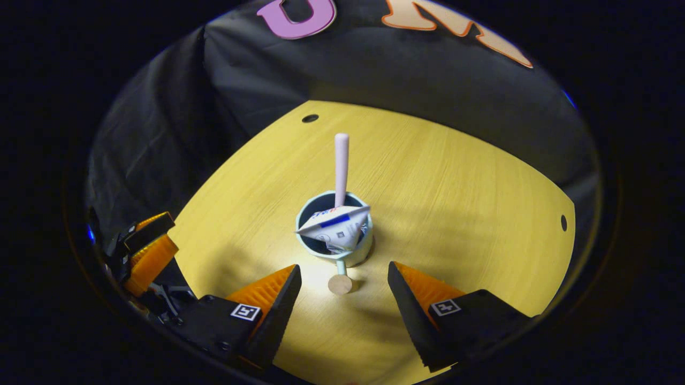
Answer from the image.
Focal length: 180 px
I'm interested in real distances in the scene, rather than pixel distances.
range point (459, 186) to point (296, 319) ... 43 cm
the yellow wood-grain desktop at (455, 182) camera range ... 31 cm
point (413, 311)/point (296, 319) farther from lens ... point (296, 319)
